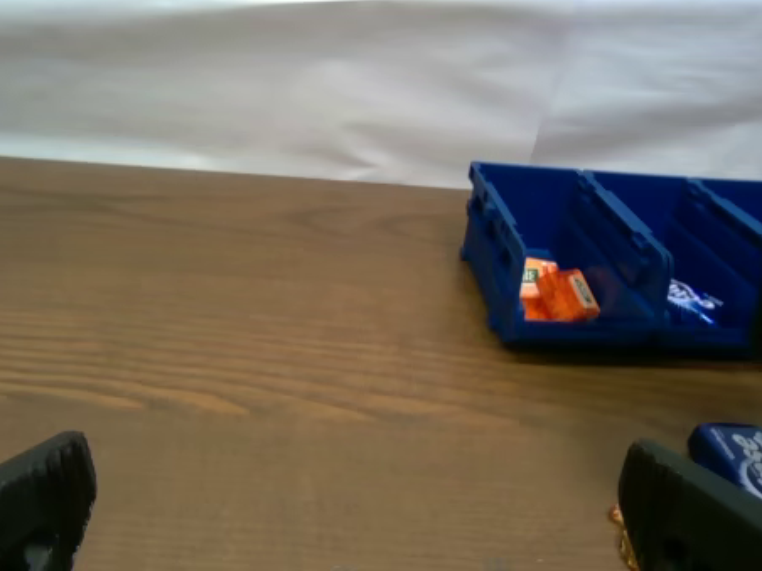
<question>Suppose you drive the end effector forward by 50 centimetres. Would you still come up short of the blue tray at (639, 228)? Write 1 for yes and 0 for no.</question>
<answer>0</answer>
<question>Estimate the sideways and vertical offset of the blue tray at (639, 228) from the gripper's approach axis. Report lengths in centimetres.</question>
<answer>18.7 to the right, then 7.1 down</answer>
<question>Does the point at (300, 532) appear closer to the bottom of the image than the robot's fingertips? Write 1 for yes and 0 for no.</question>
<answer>1</answer>
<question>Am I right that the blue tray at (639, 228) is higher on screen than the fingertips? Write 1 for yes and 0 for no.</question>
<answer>1</answer>
